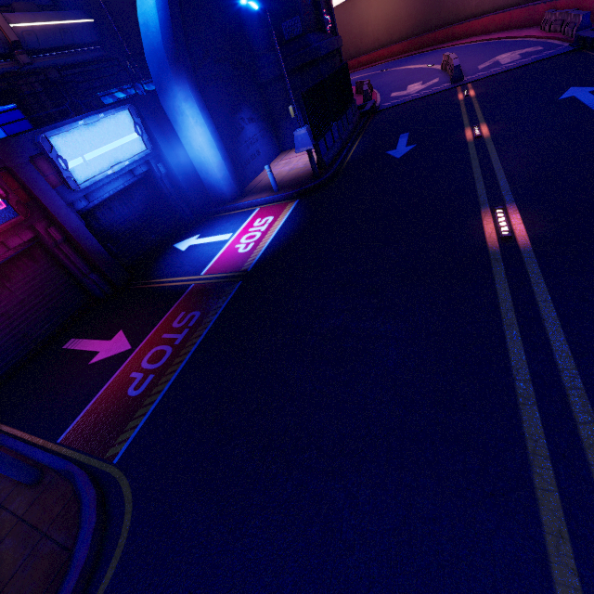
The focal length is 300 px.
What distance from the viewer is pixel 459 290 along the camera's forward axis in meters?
5.17

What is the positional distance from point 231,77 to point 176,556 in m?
16.6

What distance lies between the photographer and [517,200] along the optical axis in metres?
6.58

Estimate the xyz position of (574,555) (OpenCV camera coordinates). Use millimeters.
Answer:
(2360, 2194, 2521)

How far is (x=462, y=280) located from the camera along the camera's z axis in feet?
17.4

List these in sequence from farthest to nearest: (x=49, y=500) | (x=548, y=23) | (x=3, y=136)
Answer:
(x=548, y=23) → (x=3, y=136) → (x=49, y=500)

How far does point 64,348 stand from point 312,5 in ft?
60.9

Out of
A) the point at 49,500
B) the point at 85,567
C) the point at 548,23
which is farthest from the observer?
the point at 548,23

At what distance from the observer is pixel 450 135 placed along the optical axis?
11.0 m

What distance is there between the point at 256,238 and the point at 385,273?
16.2 feet

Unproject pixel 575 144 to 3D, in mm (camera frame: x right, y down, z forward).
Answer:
(7065, -3868, 7523)

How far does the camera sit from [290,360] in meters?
5.25

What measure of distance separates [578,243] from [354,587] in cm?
606

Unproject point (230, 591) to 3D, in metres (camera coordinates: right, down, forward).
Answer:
(-0.69, 3.08, 3.11)

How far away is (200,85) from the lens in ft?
38.8

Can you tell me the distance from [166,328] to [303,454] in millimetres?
5025

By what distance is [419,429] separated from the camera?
3.69 meters

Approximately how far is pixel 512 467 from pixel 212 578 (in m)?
3.44

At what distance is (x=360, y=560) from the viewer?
116 inches

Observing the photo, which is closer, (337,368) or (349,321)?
(337,368)

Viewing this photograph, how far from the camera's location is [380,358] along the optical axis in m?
4.65

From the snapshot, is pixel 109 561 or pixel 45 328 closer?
pixel 109 561

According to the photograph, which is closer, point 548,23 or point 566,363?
point 566,363
